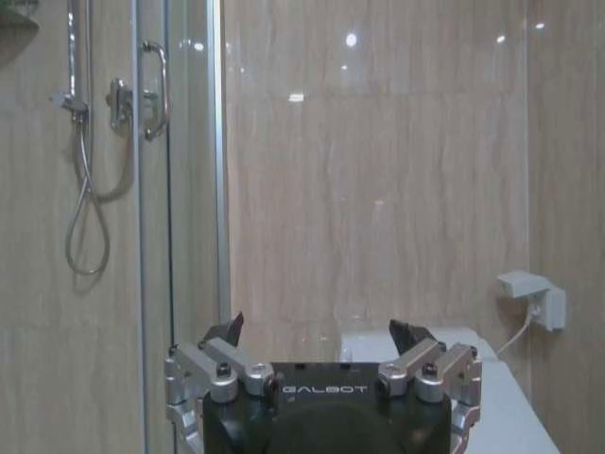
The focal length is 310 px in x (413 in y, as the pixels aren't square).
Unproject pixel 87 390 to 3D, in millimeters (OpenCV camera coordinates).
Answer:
(-740, 407, 1061)

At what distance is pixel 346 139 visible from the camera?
1069 mm

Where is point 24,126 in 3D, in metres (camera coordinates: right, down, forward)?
(-0.990, -0.284, 1.100)

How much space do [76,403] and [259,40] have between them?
1133 millimetres

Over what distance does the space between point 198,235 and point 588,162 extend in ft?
3.636

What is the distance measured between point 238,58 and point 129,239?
1.974 feet

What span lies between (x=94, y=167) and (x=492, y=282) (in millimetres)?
1432

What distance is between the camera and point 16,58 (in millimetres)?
1111

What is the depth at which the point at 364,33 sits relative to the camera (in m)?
1.060

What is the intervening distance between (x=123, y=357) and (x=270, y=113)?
80.9 cm

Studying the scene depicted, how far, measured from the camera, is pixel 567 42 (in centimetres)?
90.2

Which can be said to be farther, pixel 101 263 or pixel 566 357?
pixel 101 263

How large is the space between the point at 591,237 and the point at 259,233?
981mm

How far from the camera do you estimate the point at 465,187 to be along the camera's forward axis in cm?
106.7

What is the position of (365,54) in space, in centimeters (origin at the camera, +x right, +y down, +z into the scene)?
(21.7, -46.3, 106.2)

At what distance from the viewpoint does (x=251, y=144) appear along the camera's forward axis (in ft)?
3.551

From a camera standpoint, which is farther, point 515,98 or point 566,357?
point 515,98

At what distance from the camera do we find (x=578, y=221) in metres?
0.874

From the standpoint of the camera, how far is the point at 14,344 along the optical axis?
1.076m

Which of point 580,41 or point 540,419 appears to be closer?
point 580,41

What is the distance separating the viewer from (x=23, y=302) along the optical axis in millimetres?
1080
